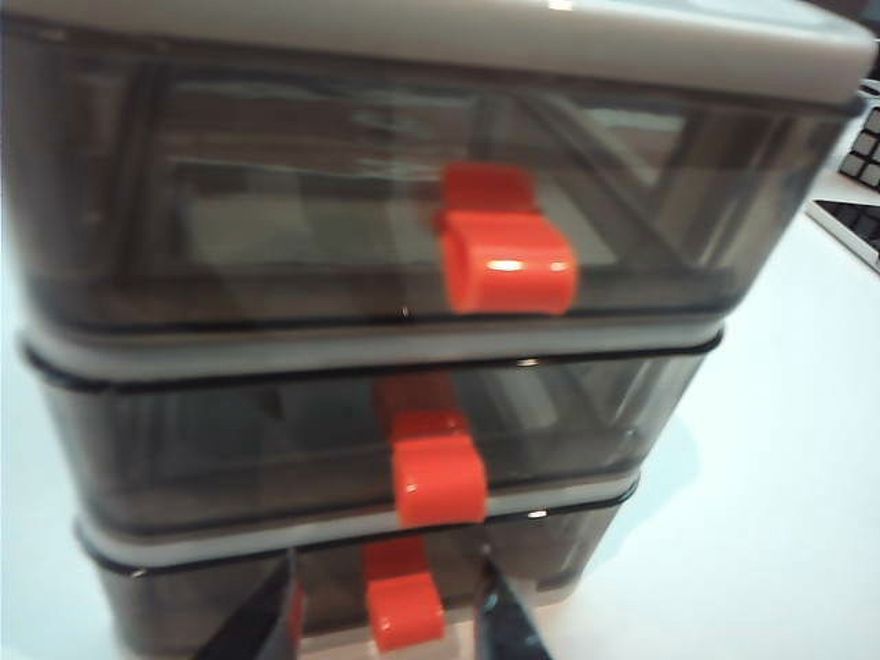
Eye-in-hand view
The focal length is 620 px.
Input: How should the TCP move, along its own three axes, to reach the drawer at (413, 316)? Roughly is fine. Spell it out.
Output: right: zero centimetres, then up: three centimetres, then forward: three centimetres
